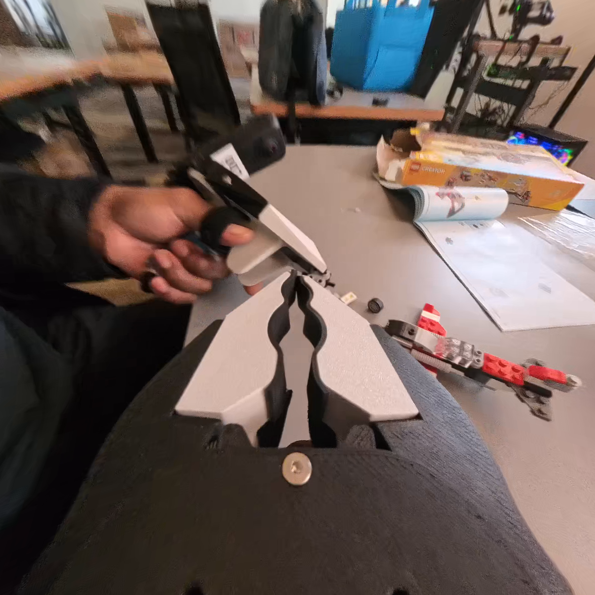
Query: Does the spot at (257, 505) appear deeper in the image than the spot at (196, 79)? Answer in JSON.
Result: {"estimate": false}
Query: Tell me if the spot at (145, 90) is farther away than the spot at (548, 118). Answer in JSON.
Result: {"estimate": true}
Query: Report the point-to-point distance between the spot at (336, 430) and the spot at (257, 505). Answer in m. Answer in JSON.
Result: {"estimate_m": 0.037}
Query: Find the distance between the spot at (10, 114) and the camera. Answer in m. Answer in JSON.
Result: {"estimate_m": 0.991}
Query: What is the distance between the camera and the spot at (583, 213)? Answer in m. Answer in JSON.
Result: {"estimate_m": 0.416}
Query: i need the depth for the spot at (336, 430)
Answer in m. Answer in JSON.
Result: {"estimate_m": 0.077}
